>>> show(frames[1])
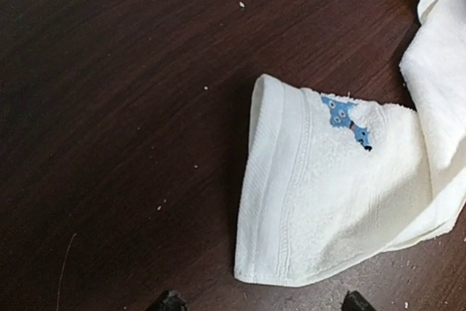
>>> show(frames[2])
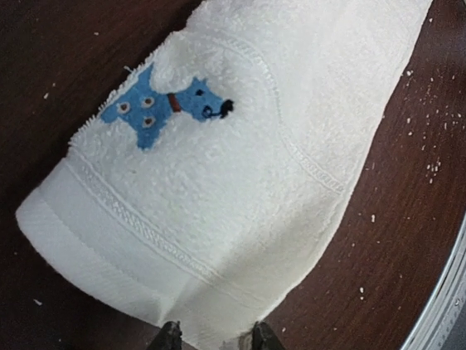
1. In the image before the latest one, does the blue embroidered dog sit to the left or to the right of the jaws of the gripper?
right
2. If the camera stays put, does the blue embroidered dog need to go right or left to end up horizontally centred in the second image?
right
